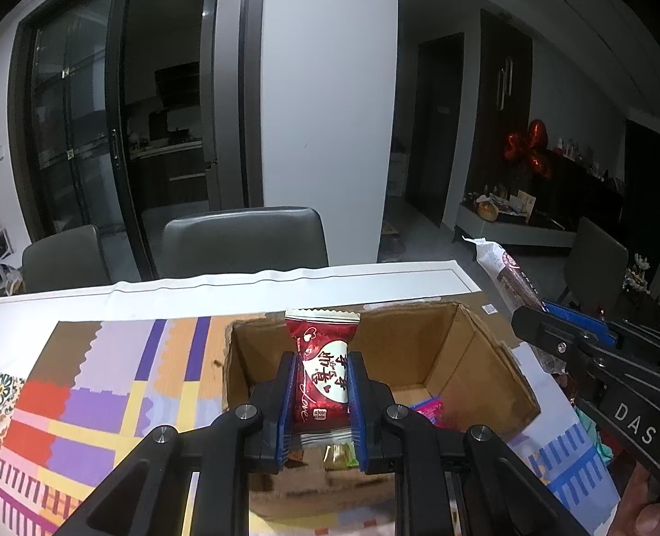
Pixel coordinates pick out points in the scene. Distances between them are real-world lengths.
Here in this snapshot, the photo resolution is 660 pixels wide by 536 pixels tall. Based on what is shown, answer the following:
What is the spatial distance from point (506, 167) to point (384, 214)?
139.0 centimetres

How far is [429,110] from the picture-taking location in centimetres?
264.1

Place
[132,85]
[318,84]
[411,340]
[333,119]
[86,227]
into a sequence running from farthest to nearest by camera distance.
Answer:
1. [132,85]
2. [333,119]
3. [318,84]
4. [86,227]
5. [411,340]

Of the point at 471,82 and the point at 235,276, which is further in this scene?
the point at 471,82

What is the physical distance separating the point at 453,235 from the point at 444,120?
1198mm

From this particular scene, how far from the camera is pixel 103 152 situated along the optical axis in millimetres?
2022

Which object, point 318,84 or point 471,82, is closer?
point 318,84

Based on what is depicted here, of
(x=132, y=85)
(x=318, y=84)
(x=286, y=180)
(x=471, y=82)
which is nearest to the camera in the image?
(x=318, y=84)

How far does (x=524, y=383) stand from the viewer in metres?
0.17

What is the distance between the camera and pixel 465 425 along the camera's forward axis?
0.25m

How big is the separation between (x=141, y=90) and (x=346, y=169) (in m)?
2.98

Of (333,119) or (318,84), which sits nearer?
(318,84)

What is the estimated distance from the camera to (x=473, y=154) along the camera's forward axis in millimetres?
2041

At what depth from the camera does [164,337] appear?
0.39m

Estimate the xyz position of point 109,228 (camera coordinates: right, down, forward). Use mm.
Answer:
(-1334, -272, 1289)

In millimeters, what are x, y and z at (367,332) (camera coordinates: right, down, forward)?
(36, 61, 258)

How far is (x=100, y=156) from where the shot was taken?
1999mm

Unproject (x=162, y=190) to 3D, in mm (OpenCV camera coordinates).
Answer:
(-1978, -967, 2788)

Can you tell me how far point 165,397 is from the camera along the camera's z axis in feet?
0.98

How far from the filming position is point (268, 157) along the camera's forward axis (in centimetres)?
114.1

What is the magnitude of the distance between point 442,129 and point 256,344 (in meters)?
2.95

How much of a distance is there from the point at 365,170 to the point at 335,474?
124.1 centimetres

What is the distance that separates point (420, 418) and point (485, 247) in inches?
4.47
